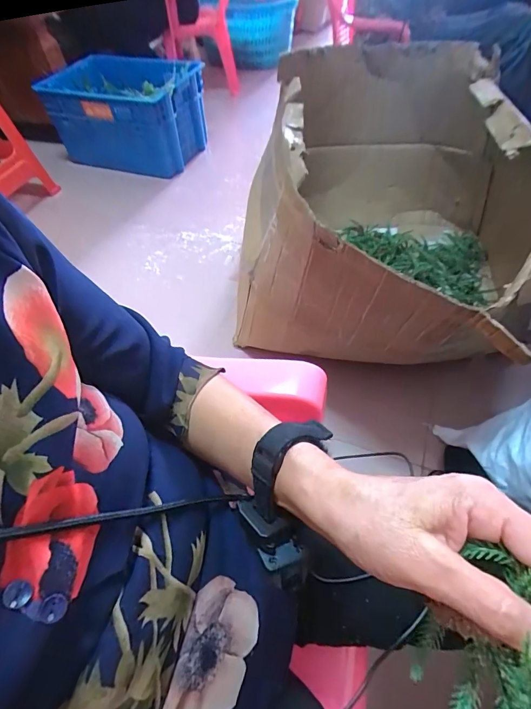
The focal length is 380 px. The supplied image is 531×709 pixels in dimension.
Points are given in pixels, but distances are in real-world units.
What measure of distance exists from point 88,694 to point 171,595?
6.1 cm

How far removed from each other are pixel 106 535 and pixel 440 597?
17.8cm

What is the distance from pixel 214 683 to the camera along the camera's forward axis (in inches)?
10.04

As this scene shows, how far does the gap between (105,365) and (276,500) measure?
0.154 meters

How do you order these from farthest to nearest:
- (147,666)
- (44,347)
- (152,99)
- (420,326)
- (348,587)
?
(152,99) > (420,326) > (348,587) > (147,666) > (44,347)

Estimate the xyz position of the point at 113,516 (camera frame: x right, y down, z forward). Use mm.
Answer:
(-90, 95, 224)

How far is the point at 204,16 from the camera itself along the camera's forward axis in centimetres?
186.1

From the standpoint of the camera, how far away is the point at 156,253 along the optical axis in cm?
127.3

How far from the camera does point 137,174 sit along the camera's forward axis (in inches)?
62.18

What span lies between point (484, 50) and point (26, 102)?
1525mm

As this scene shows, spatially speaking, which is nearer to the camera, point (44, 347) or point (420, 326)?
point (44, 347)

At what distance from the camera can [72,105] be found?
1.389 meters

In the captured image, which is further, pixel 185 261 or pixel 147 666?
pixel 185 261

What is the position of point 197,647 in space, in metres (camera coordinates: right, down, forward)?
(-0.045, 0.193, 0.250)

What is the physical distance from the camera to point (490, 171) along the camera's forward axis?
1072 mm

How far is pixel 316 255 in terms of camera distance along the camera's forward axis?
625mm

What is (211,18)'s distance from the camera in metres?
1.848

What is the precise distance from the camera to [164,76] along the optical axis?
4.549ft

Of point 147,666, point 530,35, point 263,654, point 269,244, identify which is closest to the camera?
point 147,666

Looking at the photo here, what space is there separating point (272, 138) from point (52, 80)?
1.046 metres

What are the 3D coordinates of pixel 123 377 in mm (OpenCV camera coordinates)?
(-109, 18, 291)

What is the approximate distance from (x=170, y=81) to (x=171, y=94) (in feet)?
0.129

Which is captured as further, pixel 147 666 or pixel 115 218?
pixel 115 218
